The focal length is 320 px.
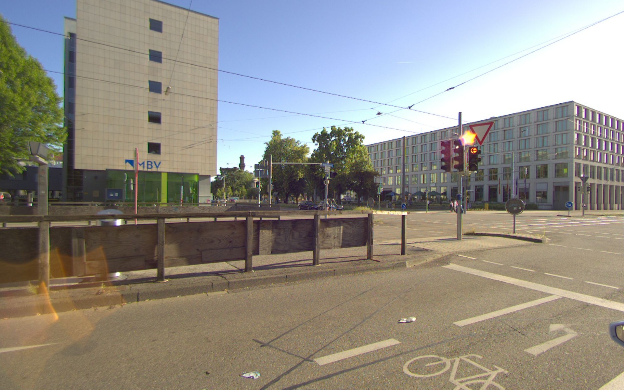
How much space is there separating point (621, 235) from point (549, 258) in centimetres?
859

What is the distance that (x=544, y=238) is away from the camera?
39.1 ft

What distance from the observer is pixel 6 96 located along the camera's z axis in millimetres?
21739

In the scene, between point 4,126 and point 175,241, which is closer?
point 175,241

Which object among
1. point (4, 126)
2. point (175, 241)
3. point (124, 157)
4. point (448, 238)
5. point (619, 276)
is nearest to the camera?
point (175, 241)

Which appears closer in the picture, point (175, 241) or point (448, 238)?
point (175, 241)

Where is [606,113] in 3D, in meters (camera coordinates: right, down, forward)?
(72.83, -20.08, 79.70)

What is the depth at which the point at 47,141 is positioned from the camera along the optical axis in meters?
28.2

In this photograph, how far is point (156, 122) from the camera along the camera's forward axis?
118 feet

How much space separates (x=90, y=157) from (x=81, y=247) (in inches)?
1366

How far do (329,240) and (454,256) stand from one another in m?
3.60

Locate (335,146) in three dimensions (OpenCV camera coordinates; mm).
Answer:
(4409, -10375, 67682)

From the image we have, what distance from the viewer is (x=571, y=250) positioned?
941 centimetres

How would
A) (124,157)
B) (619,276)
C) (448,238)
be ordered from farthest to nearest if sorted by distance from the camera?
(124,157) > (448,238) > (619,276)

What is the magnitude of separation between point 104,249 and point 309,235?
349 cm

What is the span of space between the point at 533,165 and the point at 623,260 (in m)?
81.5

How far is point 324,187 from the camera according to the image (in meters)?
71.3

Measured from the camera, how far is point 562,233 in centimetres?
1366

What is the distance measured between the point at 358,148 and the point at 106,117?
39.3m

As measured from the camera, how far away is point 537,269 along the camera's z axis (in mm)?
6946

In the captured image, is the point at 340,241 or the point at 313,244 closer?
the point at 313,244

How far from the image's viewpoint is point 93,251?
4.62m

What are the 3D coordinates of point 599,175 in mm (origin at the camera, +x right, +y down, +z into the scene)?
(69069, -5171, 77655)
